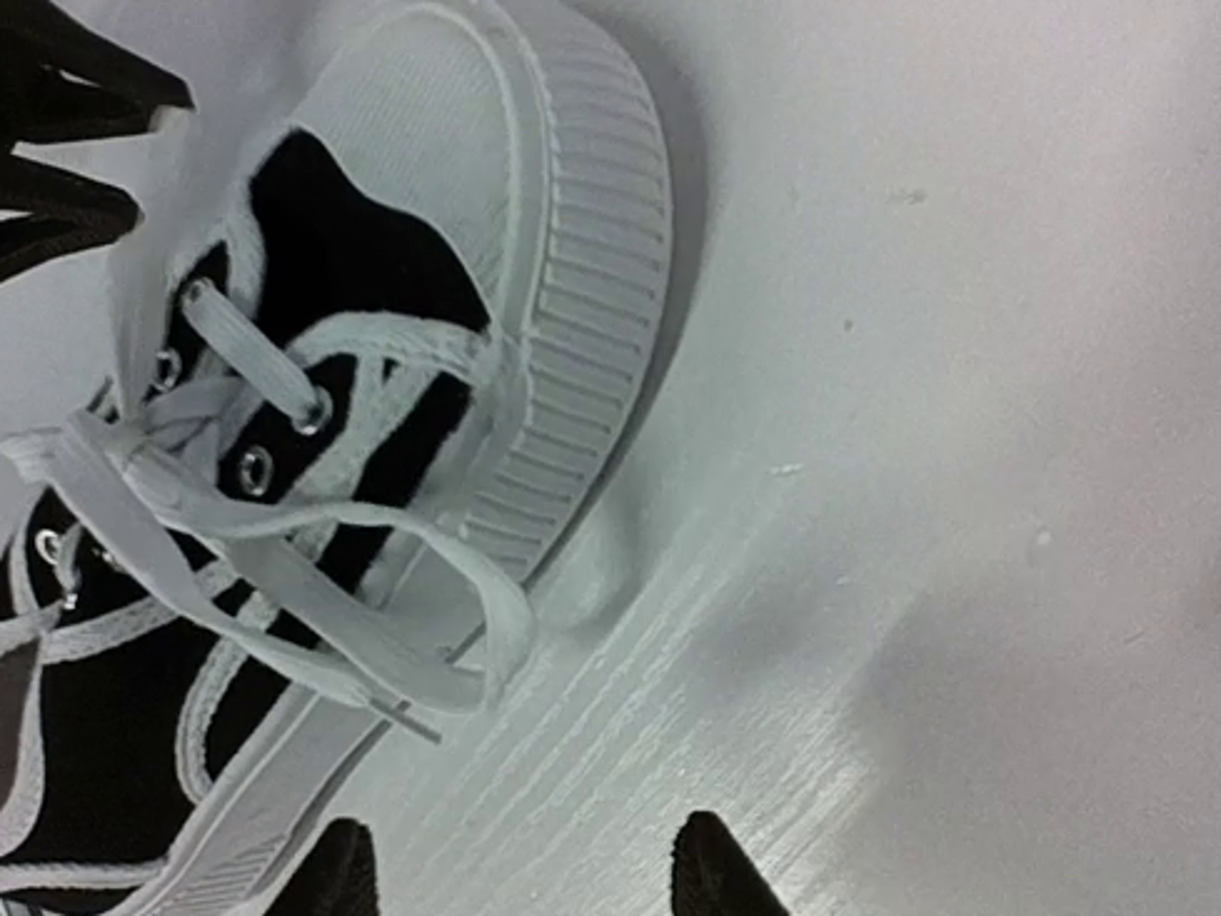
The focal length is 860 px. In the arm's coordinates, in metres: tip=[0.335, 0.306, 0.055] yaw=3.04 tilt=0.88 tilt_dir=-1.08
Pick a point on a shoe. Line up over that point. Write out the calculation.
Shoe: at (320, 440)
Where the gripper would land: (712, 773)
Offset right in the image ~ -0.048 m
Offset up in the image ~ 0.056 m
Image right, in the arm's axes = (cos(yaw), sin(yaw)) = (cos(3.04), sin(3.04)) = (-0.995, 0.101)
Image up, in the arm's axes = (-sin(yaw), cos(yaw)) = (-0.101, -0.995)
Move = offset right * image right + offset up * image up = -0.048 * (-0.995, 0.101) + 0.056 * (-0.101, -0.995) = (0.042, -0.061) m
New position = tip + move = (0.335, 0.306) + (0.042, -0.061) = (0.377, 0.245) m
Distance to move = sqrt(0.042**2 + (-0.061)**2) = 0.074 m
Lined up to begin with (within 0.02 m)? 0.074 >= 0.02, so no
